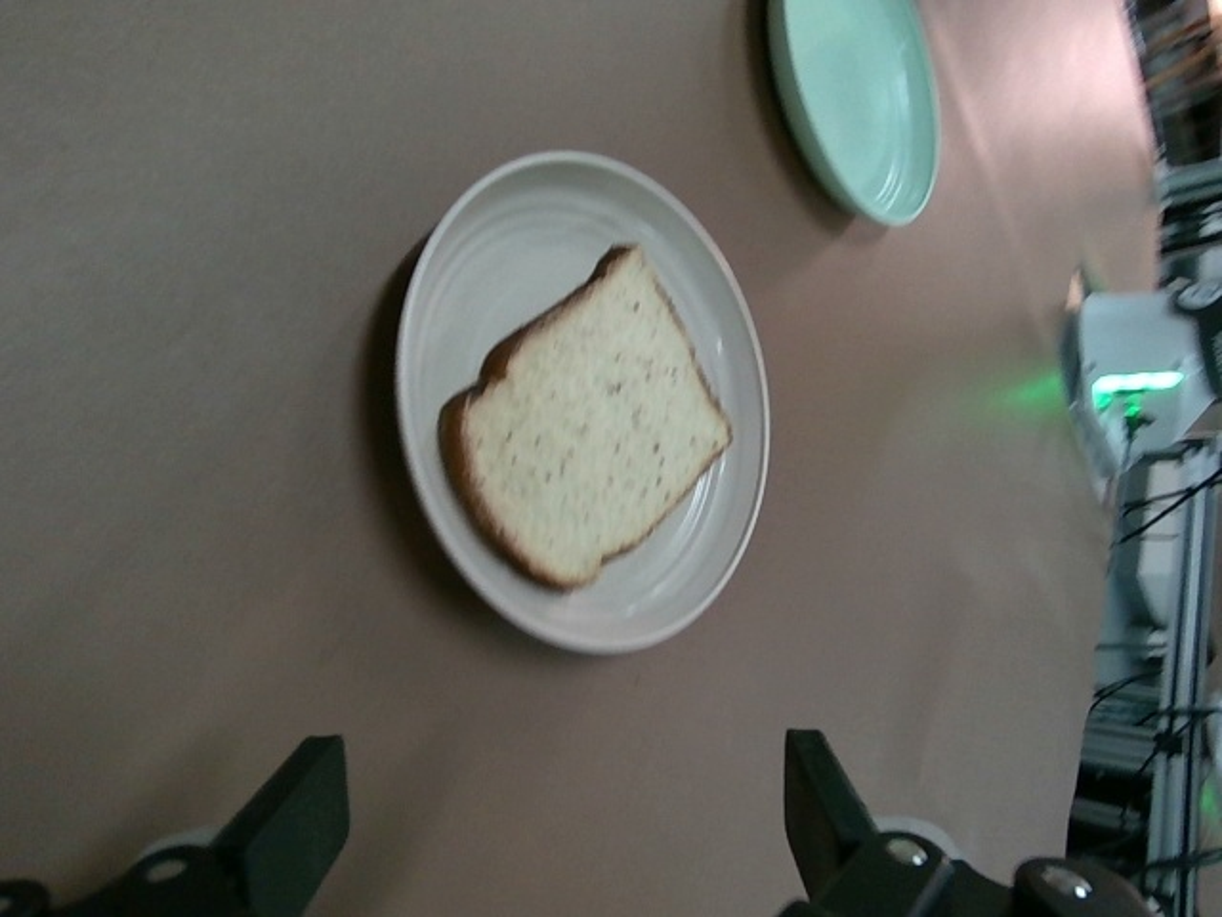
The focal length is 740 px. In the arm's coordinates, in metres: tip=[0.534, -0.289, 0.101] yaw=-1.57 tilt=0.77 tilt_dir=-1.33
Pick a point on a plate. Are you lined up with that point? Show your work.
Plate: at (503, 226)
Where the gripper would land if lowered straight down: (359, 675)
Offset right in the image ~ 0.051 m
Offset up in the image ~ 0.165 m
Image right, in the arm's axes = (cos(yaw), sin(yaw)) = (cos(-1.57), sin(-1.57)) = (0.001, -1.000)
Image up, in the arm's axes = (-sin(yaw), cos(yaw)) = (1.000, 0.001)
Move = offset right * image right + offset up * image up = 0.051 * (0.001, -1.000) + 0.165 * (1.000, 0.001) = (0.165, -0.051) m
New position = tip + move = (0.534, -0.289) + (0.165, -0.051) = (0.699, -0.340) m
Distance to move = sqrt(0.165**2 + (-0.051)**2) = 0.173 m
Lined up (within 0.02 m)? 0.173 >= 0.02, so no
